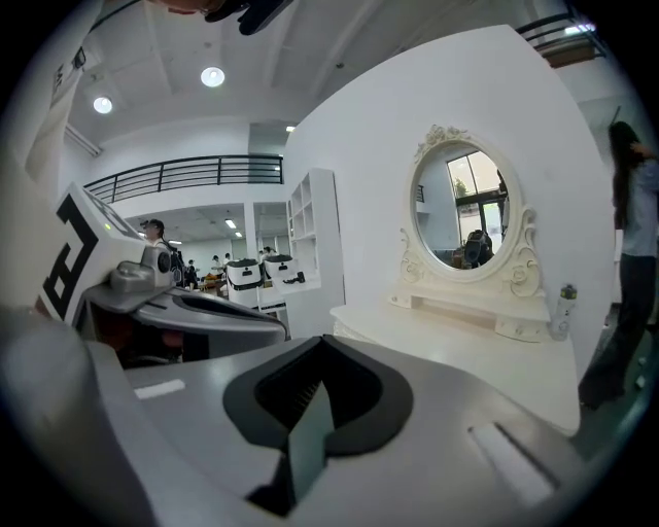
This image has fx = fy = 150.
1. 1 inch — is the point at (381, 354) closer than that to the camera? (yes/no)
No.
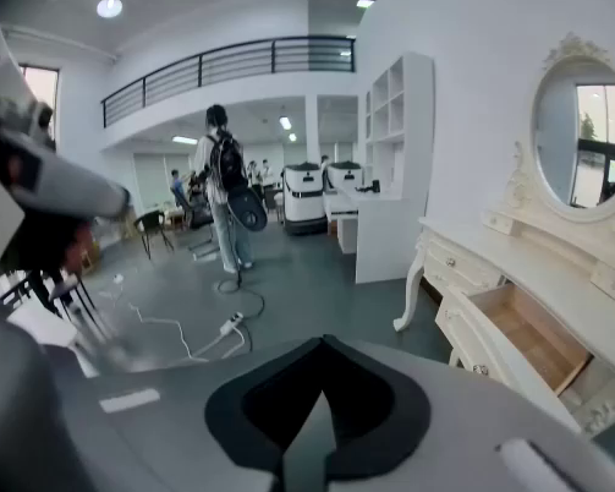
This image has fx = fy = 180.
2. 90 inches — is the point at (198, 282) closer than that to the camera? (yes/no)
Yes.
